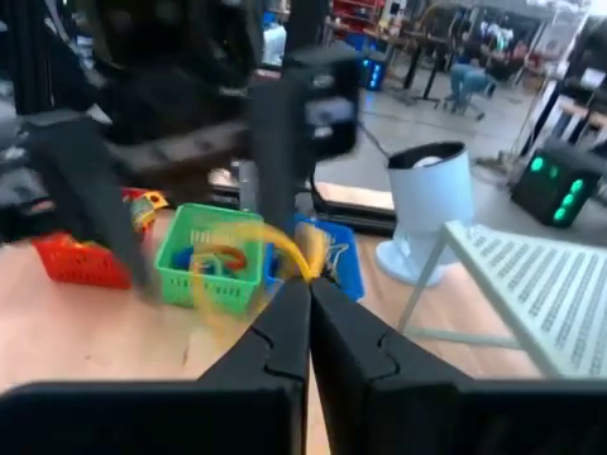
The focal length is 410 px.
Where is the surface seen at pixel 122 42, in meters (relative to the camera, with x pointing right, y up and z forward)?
(-0.074, 0.076, 0.162)

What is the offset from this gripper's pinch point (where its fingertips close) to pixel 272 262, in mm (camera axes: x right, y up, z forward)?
(-40, -23, 377)

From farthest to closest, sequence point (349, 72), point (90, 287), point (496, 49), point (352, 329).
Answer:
point (496, 49) → point (90, 287) → point (349, 72) → point (352, 329)

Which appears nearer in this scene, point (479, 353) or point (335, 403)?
point (335, 403)

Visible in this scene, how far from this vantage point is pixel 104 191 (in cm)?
15.1

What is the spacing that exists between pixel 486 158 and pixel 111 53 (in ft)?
14.379

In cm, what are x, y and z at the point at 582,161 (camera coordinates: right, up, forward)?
(207.8, 49.7, 320.7)

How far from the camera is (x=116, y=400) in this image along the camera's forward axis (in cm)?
3.3

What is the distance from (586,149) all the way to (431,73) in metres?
2.093

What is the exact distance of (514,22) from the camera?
14.786 ft

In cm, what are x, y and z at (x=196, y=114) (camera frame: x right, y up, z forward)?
(-4.9, 5.2, 18.5)

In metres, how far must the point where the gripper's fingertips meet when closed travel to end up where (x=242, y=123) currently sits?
0.113

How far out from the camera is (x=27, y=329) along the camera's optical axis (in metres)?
0.375

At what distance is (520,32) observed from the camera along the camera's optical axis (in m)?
4.513

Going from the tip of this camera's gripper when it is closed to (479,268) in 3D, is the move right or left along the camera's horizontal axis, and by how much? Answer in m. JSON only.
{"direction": "right", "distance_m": 0.151}

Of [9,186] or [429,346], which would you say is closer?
[9,186]

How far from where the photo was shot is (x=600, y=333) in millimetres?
328

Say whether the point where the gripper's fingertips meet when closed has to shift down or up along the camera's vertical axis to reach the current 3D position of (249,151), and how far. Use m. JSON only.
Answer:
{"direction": "up", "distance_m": 0.055}

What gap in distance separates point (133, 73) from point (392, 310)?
452 mm

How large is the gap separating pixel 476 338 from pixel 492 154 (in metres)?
4.085

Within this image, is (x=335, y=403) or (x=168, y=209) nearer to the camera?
(x=335, y=403)

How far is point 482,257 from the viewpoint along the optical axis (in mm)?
389

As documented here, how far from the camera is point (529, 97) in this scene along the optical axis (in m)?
4.661

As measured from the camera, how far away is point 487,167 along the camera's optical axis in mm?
4109

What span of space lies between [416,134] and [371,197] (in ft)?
12.177

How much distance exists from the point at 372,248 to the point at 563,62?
393.7 cm

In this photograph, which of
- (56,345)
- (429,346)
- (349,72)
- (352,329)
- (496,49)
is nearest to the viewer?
(352,329)
